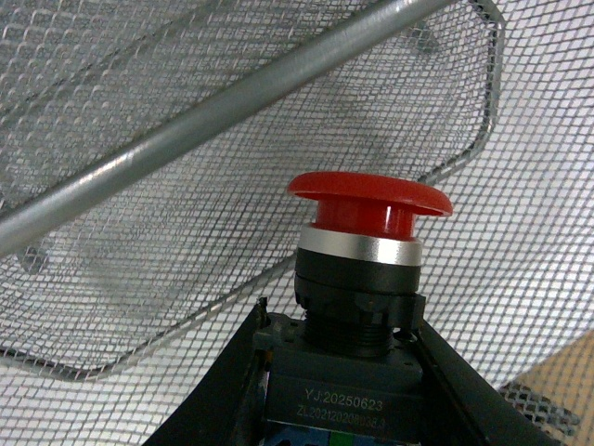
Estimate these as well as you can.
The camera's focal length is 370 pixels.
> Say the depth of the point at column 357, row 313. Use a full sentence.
From the lens, the point at column 357, row 313 is about 76 millimeters away.
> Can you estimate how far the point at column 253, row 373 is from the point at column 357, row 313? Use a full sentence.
The point at column 357, row 313 and the point at column 253, row 373 sit about 24 millimeters from each other.
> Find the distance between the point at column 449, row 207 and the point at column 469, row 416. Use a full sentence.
Taking depth into account, the point at column 449, row 207 and the point at column 469, row 416 are 41 millimeters apart.
